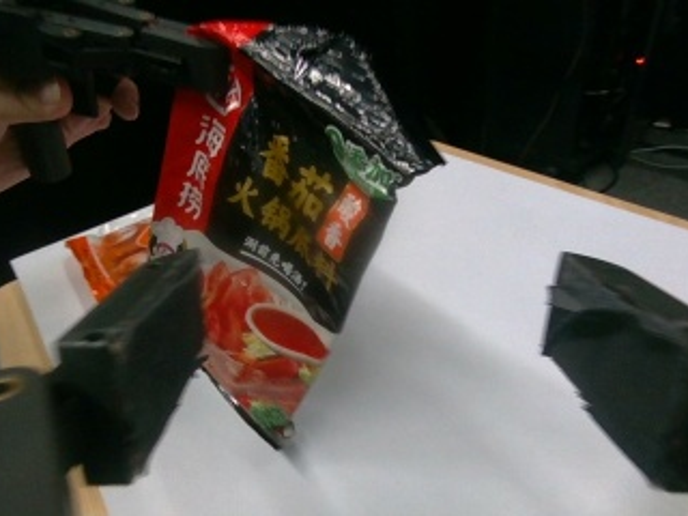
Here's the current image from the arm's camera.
which one is more distant the spot at (497, 265) or the spot at (684, 22)
The more distant is the spot at (684, 22).
what is distance of the spot at (482, 125) to the camera
Round it.
Approximately 160 cm.
need distance the spot at (3, 69) to the spot at (684, 22)
Round it.
That's roughly 229 cm.
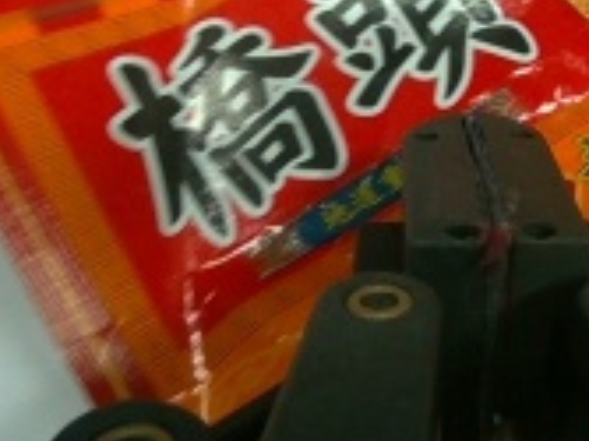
which one is more distant the spot at (68, 68) or the spot at (379, 400)
The more distant is the spot at (68, 68).
what is distance of the spot at (322, 111) to the camera
Round it.
Approximately 11 cm.
need distance the spot at (463, 358) to the spot at (322, 111)
Round it.
That's roughly 5 cm.
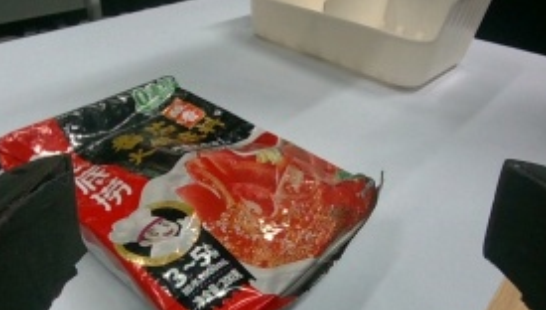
which one is more distant the spot at (449, 273) or the spot at (539, 205)
The more distant is the spot at (449, 273).
what is distance of the spot at (481, 80) to the camera
Round it.
Approximately 46 cm.
need distance the spot at (539, 205) to the spot at (108, 285)
Round it.
That's roughly 19 cm.
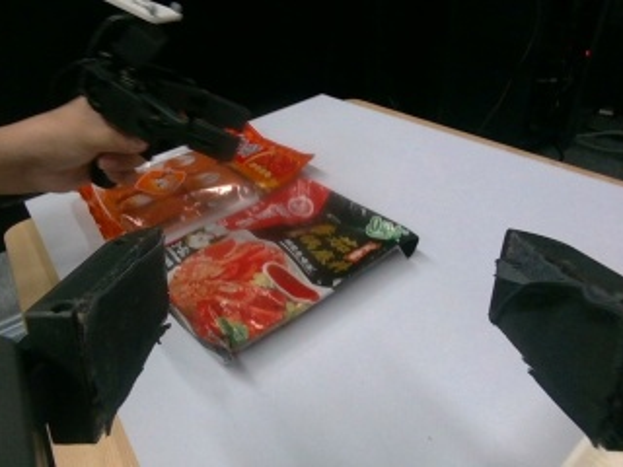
which one is more distant the spot at (565, 444) or the spot at (306, 170)
The more distant is the spot at (306, 170).
what is distance of the spot at (78, 47) to the camera
Round it.
Approximately 106 cm.
need distance the spot at (357, 308) to the spot at (565, 444)
Round it.
That's roughly 15 cm.
